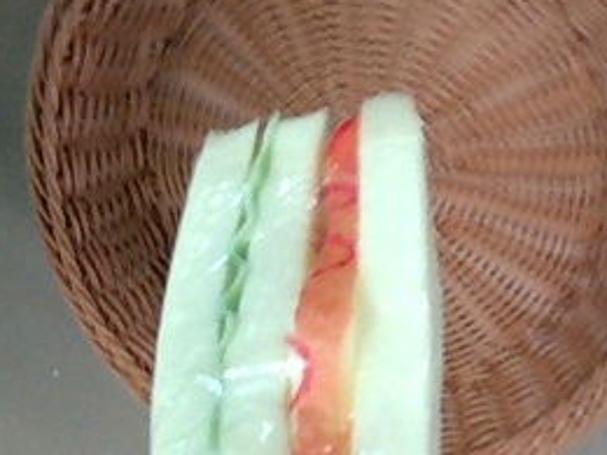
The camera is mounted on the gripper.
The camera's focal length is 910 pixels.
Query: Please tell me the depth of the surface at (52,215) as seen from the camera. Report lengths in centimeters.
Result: Roughly 42.3 cm.
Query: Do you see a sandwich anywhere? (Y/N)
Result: Y.
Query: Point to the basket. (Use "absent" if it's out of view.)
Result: (563,96)
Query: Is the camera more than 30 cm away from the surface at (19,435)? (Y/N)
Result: Y.
